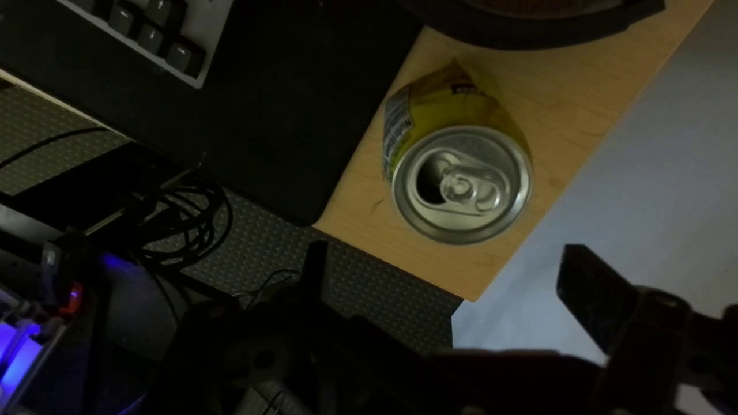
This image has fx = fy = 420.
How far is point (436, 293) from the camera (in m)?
1.32
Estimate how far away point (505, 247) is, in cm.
31.7
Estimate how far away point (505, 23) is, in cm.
20.0
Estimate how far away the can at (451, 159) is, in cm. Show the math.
Actual size ~ 5.6 cm
Opposite edges: (392, 191), (516, 126)
Size in pixels = sqrt((516 - 392)**2 + (191 - 126)**2) = 140 px
Distance from the camera = focal length * actual size / size in pixels = 420 * 5.6 / 140 = 16.8 cm
